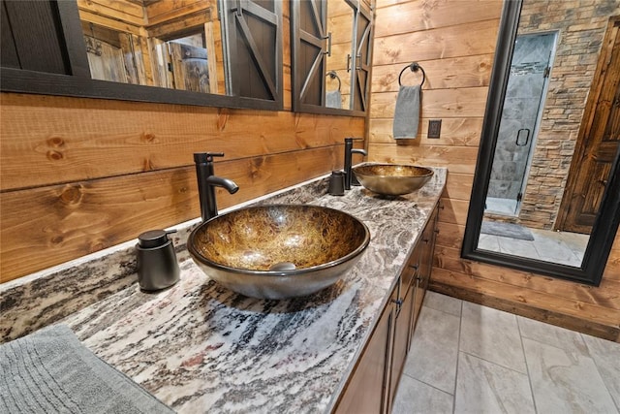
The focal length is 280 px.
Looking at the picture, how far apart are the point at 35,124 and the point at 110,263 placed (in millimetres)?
293

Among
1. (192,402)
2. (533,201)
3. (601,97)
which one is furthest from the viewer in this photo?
(533,201)

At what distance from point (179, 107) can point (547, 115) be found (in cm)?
351

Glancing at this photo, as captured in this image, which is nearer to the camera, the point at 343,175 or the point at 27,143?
the point at 27,143

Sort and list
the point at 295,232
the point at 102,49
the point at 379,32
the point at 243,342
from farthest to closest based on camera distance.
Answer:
the point at 379,32, the point at 295,232, the point at 102,49, the point at 243,342

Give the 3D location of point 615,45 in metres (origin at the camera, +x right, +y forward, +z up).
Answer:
(2.63, 2.37, 1.39)

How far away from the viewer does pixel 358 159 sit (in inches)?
78.0

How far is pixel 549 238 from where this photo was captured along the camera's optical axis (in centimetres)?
273

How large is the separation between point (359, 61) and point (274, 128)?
0.96 m

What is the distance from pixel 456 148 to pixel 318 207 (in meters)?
1.32

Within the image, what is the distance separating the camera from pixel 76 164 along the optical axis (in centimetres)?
55

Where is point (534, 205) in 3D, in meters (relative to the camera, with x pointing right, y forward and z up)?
(2.41, 2.96, 0.02)

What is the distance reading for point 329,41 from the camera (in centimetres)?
138

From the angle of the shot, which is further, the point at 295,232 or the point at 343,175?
the point at 343,175

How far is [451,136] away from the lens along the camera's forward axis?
174cm

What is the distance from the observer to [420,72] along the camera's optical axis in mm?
1736

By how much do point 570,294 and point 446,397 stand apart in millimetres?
1074

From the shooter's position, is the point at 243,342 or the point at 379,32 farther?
the point at 379,32

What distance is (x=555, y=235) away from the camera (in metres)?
2.78

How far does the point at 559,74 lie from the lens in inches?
107

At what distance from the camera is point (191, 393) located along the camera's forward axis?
37 centimetres

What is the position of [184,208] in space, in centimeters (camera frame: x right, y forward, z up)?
(-36, 79, -1)

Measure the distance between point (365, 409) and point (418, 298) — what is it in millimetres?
869
